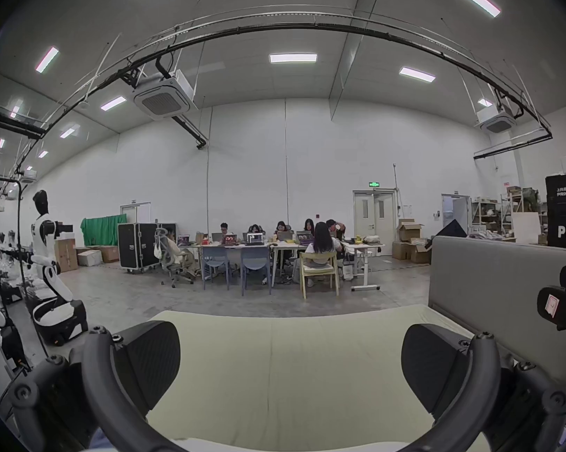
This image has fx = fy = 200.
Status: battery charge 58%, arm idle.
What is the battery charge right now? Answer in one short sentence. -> The battery charge is 58%.
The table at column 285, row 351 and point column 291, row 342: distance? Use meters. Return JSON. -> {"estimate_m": 0.09}
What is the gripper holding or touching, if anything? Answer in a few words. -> Nothing that can be seen.
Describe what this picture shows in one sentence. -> A wide-angle view of a large white-walled workshop shows a group of people sitting around tables in the background, a robot on the left, and a pale flat surface with dark robot parts in the foreground.
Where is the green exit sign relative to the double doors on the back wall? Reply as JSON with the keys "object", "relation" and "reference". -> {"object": "green exit sign", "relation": "above", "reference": "double doors"}
